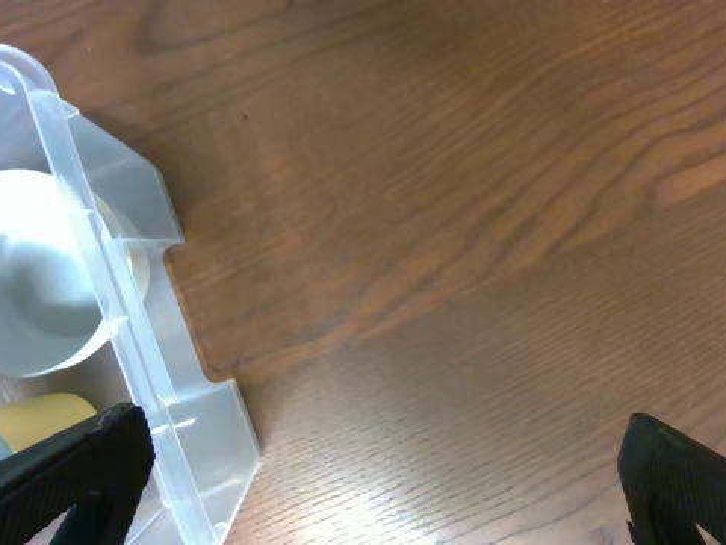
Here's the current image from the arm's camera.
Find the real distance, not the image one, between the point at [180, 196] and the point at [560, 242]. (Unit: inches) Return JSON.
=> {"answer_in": 10.5}
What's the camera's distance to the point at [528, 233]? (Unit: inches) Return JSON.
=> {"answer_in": 13.0}
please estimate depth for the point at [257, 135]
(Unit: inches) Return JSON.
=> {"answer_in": 13.6}
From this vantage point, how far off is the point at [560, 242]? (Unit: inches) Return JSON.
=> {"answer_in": 12.9}
